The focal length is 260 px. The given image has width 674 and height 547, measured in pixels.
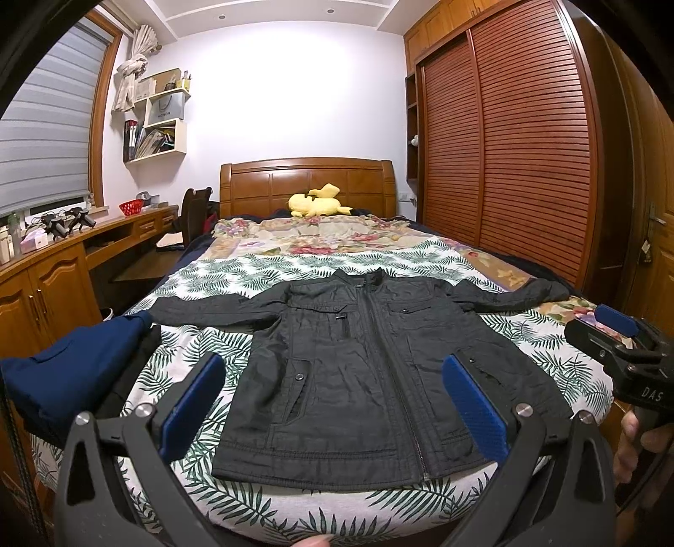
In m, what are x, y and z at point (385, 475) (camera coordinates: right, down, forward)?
(0.056, 0.217, 0.224)

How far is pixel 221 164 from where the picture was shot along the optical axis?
1.850 m

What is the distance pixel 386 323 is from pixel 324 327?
14.0 centimetres

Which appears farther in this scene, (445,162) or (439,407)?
(445,162)

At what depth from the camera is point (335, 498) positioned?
8.01 inches

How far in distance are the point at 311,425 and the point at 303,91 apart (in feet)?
7.591

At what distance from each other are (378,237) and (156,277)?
124.4cm

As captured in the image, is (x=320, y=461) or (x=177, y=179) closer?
(x=320, y=461)

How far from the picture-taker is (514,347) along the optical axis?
1.337 feet

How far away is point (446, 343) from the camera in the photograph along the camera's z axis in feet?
1.559

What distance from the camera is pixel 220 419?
29.9 cm

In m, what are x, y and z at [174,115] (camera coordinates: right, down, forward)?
(-1.276, -1.315, 1.452)

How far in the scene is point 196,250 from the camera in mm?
1218

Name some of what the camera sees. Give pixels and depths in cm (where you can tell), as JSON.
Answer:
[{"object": "slatted wardrobe", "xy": [527, 147], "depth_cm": 77.5}, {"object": "wooden desk", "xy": [84, 244]}, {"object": "yellow plush toy", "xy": [316, 202], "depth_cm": 183.7}, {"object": "black zip jacket", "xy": [358, 370], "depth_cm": 40.9}]

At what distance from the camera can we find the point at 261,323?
0.562m

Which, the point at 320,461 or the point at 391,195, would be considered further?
the point at 391,195

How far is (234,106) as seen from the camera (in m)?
1.686

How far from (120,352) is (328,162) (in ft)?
6.550
